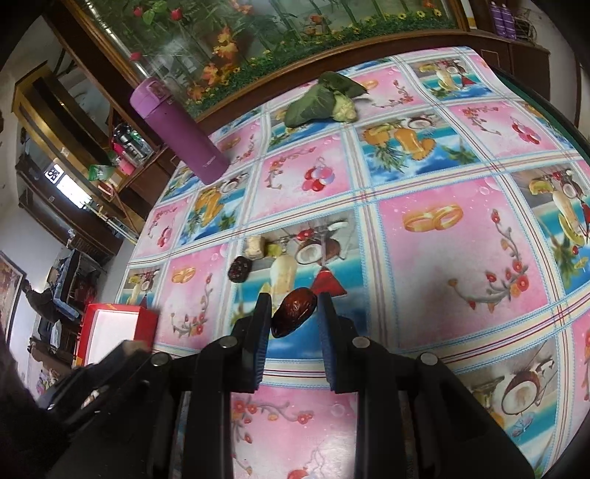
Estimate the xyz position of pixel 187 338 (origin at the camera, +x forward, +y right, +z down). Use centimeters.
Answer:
(21.2, -11.3, 10.3)

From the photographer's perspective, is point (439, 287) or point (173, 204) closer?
point (439, 287)

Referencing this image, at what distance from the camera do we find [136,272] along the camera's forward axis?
34.5cm

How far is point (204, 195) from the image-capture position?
0.375m

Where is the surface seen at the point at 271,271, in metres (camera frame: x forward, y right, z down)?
(0.208, -0.019, 0.026)

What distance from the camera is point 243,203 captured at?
29.4cm

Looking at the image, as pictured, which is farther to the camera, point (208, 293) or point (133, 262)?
point (133, 262)

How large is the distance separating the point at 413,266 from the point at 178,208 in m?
0.412

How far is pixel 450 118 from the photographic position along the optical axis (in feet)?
0.679

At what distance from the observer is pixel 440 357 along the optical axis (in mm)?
106

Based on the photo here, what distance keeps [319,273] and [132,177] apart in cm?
171.1

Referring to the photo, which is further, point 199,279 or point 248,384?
point 199,279

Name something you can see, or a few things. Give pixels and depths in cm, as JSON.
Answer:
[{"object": "dark brown date", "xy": [294, 312], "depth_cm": 11.7}, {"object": "tablecloth", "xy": [443, 265], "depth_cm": 13.6}, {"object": "cauliflower", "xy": [324, 101], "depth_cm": 28.1}, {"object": "pale chunk", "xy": [255, 247], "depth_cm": 21.2}]

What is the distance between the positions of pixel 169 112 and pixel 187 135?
52 millimetres

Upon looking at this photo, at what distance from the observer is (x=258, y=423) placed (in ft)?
0.431

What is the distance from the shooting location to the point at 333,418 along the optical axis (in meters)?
0.115

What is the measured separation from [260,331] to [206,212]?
0.286m

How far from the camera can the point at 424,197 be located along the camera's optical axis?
172mm
